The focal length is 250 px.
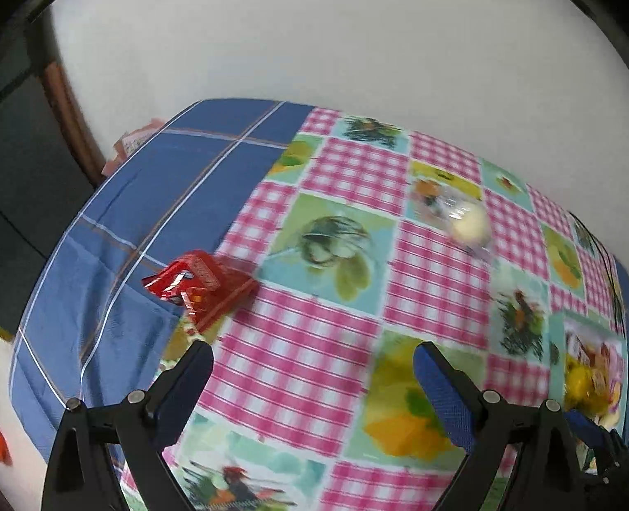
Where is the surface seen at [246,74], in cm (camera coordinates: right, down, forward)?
(-13.6, -37.3, 40.5)

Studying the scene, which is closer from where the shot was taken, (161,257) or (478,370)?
(478,370)

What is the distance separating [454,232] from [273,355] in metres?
0.220

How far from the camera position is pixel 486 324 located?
0.699 ft

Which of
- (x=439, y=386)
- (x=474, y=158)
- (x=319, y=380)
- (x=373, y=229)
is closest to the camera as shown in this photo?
(x=439, y=386)

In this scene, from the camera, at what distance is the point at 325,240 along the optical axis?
256 millimetres

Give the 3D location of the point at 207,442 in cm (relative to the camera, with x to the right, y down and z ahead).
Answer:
(-8.7, 14.9, 14.9)

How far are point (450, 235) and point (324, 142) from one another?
218 millimetres

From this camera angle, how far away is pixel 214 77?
0.426m

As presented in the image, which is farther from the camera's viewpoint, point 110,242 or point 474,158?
point 474,158

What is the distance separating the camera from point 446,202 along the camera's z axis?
0.844ft

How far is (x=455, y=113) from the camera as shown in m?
0.329

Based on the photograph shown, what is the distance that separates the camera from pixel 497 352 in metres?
0.197

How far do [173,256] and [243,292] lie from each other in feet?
0.327

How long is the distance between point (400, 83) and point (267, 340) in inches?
16.67

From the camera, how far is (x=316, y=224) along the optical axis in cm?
26.7

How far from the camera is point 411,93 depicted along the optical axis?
1.105 ft
